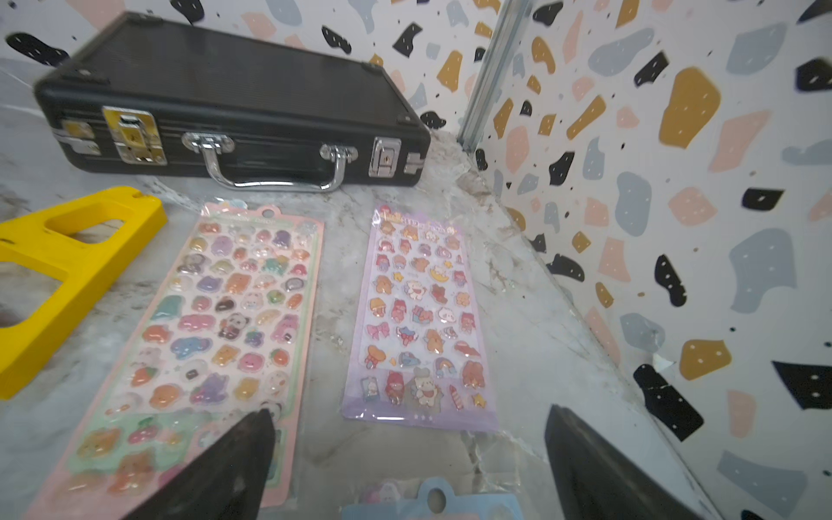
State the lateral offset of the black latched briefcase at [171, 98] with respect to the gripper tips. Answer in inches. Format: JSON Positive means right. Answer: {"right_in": -7.1}
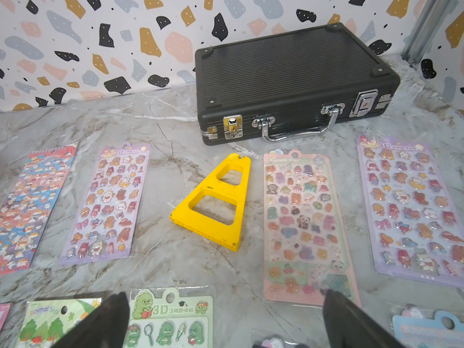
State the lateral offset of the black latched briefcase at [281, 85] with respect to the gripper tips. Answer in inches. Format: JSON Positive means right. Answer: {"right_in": 3.2}
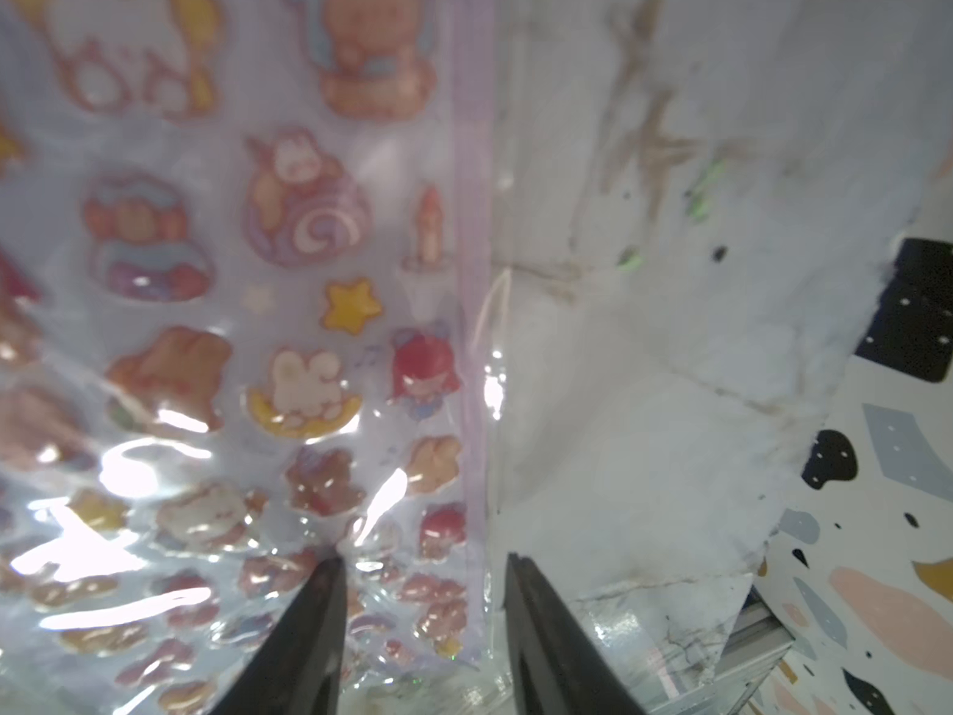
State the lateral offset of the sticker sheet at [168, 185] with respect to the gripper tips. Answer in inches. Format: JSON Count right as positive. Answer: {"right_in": -1.2}
